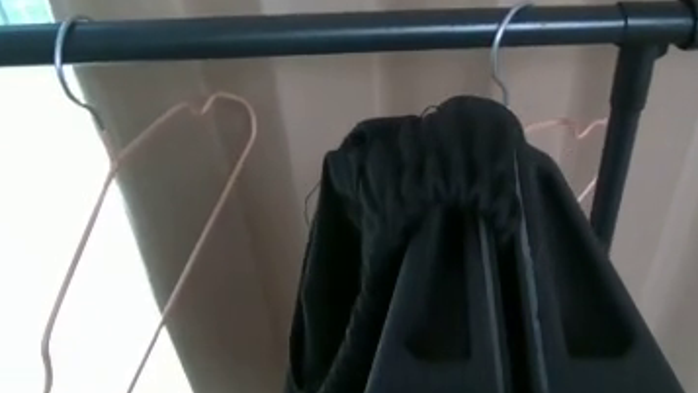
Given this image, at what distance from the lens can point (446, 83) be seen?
623 millimetres

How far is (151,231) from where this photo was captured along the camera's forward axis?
71.2cm

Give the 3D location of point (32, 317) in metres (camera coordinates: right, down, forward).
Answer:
(-0.518, 0.202, 1.141)

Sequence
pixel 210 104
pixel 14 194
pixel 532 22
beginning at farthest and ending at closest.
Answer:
1. pixel 14 194
2. pixel 210 104
3. pixel 532 22

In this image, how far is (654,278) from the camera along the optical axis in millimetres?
816

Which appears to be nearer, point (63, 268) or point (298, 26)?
point (298, 26)

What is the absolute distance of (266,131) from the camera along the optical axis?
651mm

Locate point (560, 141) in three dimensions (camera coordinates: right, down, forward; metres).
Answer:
(0.236, -0.060, 0.673)

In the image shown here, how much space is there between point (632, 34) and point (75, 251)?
0.92 metres

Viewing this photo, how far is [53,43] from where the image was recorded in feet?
1.26

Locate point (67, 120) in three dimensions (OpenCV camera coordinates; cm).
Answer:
(-36.2, -10.0, 89.0)

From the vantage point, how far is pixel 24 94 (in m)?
0.86

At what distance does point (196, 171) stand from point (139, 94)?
0.314ft

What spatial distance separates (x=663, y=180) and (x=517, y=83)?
0.815 feet

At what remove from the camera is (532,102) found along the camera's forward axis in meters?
0.65

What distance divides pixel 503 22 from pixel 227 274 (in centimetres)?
51.6

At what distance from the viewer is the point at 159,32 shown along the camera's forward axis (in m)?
0.39

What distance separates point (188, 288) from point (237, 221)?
11.4 cm

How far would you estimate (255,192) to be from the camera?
2.285 ft

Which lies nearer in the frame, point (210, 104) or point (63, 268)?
point (210, 104)

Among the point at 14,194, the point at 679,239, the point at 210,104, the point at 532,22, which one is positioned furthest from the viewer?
the point at 14,194

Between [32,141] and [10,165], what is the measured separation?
0.184ft

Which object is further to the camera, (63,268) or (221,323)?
(63,268)
